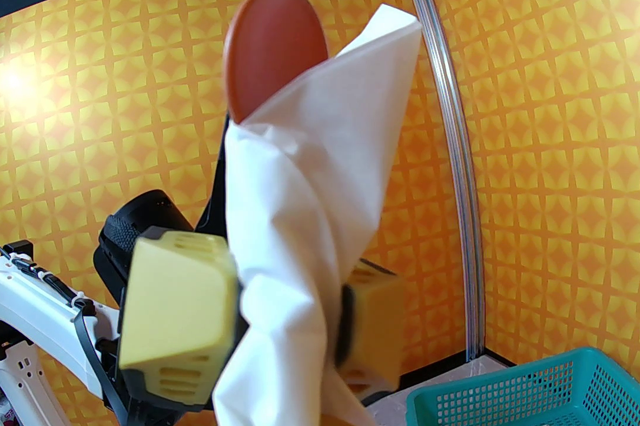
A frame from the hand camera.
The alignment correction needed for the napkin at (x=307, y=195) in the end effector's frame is 0 inches to the right and 2 inches up.
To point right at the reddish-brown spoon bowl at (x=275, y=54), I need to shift 0 inches to the left and 3 inches up.
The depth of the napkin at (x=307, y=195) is 3 inches.
